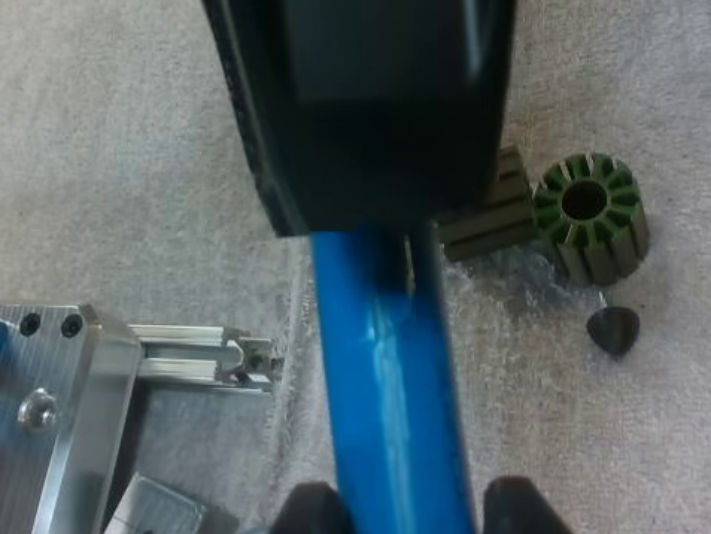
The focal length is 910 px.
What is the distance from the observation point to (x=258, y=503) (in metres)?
0.387

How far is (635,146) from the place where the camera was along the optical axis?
38.6cm

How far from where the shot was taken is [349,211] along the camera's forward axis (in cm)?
10.1

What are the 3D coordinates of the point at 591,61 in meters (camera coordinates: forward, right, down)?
(0.410, 0.106, -0.093)

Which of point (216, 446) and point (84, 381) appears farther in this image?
point (216, 446)

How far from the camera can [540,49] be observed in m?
0.422

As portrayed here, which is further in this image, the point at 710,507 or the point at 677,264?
the point at 677,264

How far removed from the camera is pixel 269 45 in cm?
9.1

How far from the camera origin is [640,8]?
411 mm

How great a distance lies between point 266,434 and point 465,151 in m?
0.321

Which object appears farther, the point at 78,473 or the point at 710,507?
the point at 78,473

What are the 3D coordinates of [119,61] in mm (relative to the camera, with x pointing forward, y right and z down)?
(521, -133, -116)

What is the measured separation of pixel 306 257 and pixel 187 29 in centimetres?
16.9

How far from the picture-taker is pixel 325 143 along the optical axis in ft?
0.312

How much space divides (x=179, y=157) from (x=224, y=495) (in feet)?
0.593

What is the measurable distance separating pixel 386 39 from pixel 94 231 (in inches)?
16.36

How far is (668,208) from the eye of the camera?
0.371 metres

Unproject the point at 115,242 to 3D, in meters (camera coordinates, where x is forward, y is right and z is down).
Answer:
(0.473, -0.124, -0.013)

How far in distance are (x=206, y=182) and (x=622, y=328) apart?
225 mm

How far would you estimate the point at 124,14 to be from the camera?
0.534 metres

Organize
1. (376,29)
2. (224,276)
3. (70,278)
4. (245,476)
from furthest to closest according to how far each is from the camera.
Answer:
(70,278) → (224,276) → (245,476) → (376,29)

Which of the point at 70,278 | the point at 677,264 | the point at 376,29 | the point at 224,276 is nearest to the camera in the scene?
the point at 376,29

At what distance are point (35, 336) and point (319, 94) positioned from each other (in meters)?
0.332
